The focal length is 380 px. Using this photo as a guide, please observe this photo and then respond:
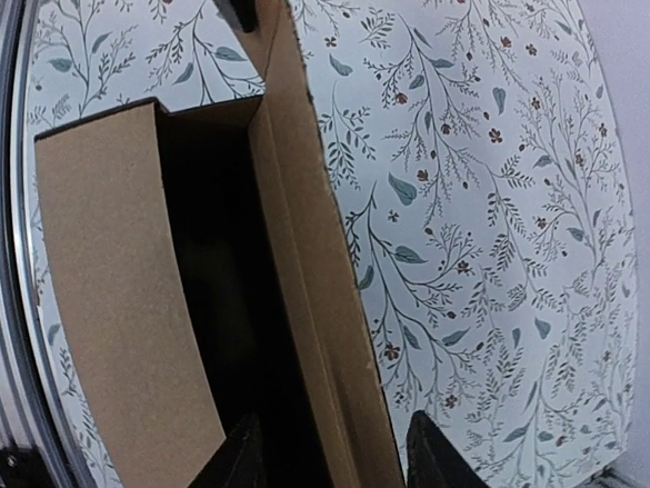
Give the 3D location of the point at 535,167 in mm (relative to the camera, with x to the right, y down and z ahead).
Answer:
(231, -83, 368)

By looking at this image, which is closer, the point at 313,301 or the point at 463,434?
the point at 313,301

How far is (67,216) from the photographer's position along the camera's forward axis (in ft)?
0.41

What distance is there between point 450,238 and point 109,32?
0.39 metres

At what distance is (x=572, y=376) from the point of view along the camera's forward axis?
1.249ft

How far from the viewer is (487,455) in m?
0.36

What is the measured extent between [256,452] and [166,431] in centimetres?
6.8

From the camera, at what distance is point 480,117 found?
0.36 meters

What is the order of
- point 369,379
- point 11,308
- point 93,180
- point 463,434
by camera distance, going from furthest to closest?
point 463,434 > point 11,308 > point 93,180 > point 369,379

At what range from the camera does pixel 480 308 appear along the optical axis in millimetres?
355

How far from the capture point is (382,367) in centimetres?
33.8

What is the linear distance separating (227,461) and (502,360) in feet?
1.21

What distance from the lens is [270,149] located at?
148mm

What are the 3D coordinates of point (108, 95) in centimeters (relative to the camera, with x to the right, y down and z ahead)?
(-20.2, -13.7, 29.4)

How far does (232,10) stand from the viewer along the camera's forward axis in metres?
0.10

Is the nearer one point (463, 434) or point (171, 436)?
point (171, 436)

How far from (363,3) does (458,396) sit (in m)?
0.42
